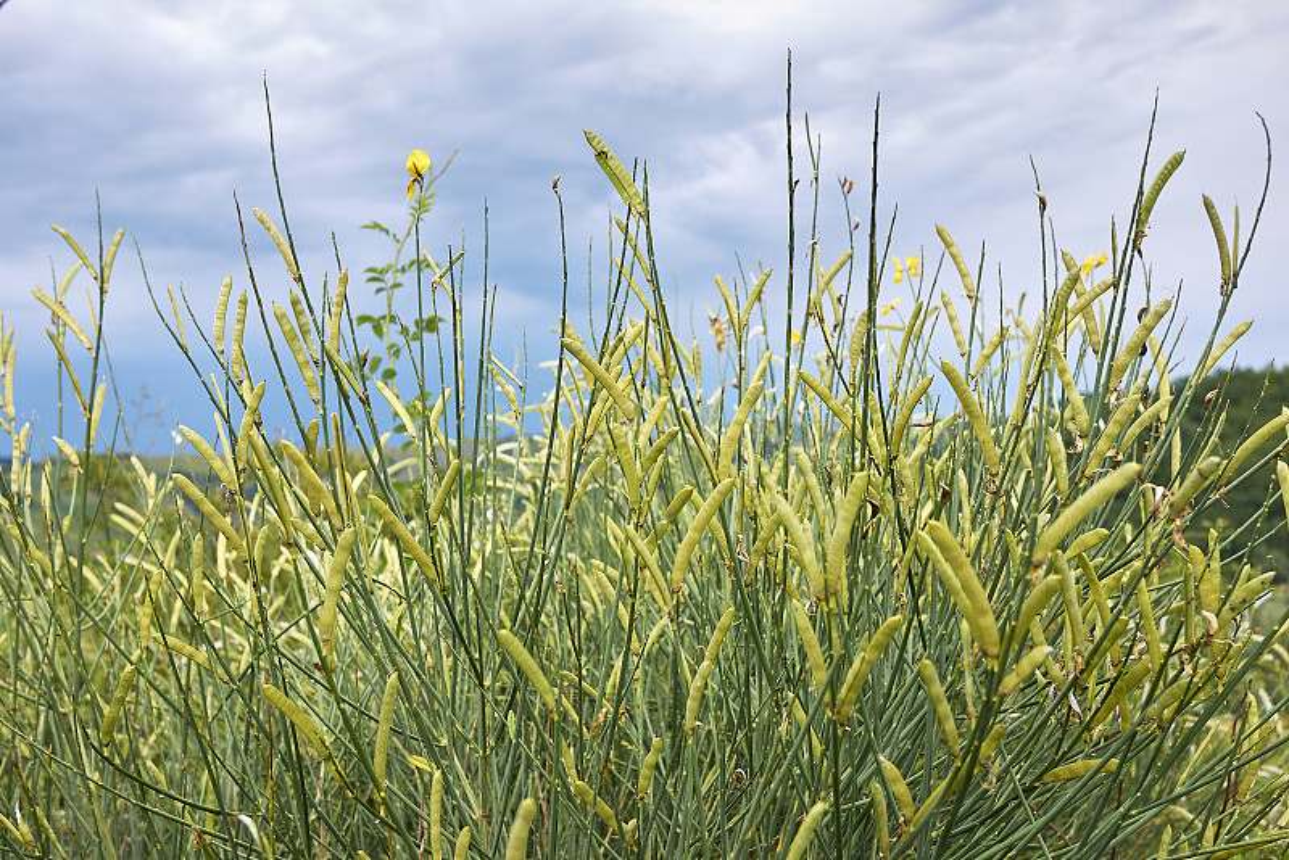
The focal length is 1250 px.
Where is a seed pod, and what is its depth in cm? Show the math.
Position in the image: (969, 590)
Edges: (938, 520), (996, 659)
Size in the image = √((996 - 938)² + (659 - 520)²) = 151 px
Real size ≈ 7.0 cm
Distance from the camera = focal length × real size / size in the image = 1250 × 7.0 / 151 = 57.9 cm
